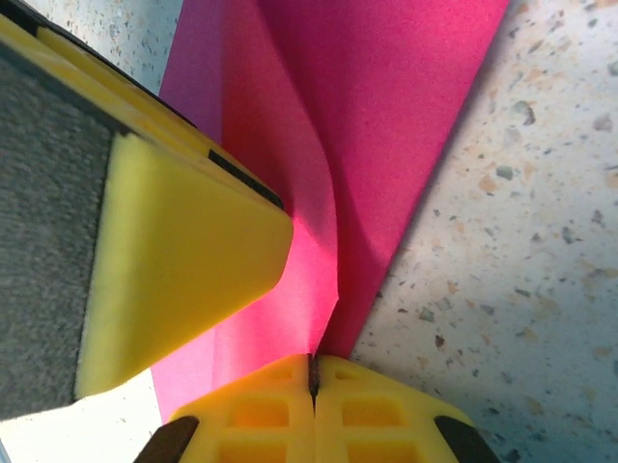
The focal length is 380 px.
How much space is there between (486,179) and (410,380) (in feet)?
0.147

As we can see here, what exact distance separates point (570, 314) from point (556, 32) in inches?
1.87

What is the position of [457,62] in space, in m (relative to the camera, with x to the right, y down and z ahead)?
(0.027, -0.032, 0.069)

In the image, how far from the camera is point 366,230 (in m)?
0.082

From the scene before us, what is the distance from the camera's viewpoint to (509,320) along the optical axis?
0.227 ft

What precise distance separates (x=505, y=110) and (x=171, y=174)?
59 millimetres

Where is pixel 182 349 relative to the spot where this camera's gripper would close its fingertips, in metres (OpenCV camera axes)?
(-0.045, 0.004, 0.035)

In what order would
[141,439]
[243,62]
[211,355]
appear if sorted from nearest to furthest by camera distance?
[243,62], [211,355], [141,439]

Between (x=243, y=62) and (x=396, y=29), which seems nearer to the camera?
(x=396, y=29)

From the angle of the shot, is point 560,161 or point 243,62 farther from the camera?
point 243,62

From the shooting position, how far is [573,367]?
64mm

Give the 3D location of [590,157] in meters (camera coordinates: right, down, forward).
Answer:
(0.045, -0.013, 0.061)

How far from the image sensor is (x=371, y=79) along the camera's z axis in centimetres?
7.8

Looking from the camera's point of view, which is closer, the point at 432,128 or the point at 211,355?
the point at 432,128

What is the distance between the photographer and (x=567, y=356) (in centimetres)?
6.4

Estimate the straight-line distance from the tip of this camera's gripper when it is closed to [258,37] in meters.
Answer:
0.086

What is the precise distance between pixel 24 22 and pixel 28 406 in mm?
76

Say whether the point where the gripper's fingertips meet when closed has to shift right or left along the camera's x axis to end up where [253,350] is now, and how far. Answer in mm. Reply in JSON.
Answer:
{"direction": "left", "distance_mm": 17}

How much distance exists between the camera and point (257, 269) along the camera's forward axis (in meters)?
0.067

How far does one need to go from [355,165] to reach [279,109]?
0.026 m

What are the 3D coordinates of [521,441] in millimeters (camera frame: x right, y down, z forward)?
(39, 38, 69)

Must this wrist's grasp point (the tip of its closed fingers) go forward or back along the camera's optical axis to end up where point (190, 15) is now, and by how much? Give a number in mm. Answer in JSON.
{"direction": "forward", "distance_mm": 19}

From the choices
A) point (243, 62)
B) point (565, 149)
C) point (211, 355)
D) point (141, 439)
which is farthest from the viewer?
point (141, 439)

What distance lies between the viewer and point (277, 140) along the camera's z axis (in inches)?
3.68

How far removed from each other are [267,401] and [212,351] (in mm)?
53

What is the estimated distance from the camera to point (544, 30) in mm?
63

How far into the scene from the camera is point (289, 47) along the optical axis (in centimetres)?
9.0
